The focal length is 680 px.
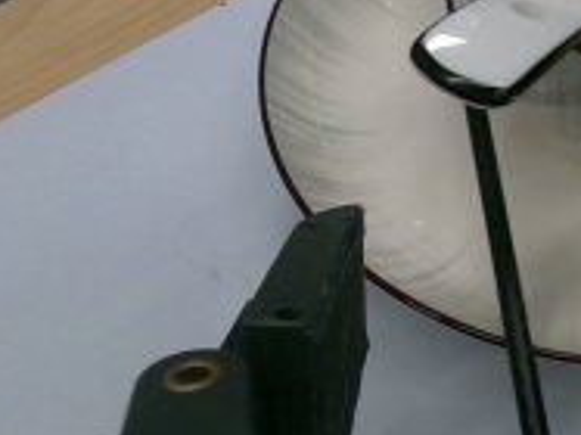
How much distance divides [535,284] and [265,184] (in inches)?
3.36

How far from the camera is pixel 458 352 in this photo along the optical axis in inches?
6.24

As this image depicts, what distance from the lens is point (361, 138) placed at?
0.19 meters

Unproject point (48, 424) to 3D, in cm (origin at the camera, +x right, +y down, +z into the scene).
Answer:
(-5.8, 5.1, 18.2)

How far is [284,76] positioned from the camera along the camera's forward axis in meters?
0.18

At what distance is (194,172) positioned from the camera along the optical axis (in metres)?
0.21

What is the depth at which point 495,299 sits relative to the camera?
144mm

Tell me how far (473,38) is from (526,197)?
84 mm

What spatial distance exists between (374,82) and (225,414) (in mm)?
148

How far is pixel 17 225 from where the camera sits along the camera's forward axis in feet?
0.72

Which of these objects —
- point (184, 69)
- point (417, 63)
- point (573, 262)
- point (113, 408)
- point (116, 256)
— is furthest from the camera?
point (184, 69)

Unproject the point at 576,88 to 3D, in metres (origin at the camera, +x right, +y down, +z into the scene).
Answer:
(0.050, -0.023, 0.112)

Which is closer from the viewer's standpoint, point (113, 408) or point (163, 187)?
point (113, 408)

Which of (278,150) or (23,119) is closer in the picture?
(278,150)

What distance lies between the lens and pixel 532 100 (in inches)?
5.05

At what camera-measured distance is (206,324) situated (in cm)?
18.3

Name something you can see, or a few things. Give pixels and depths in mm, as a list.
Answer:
- thin black rod [514,327]: 124 mm
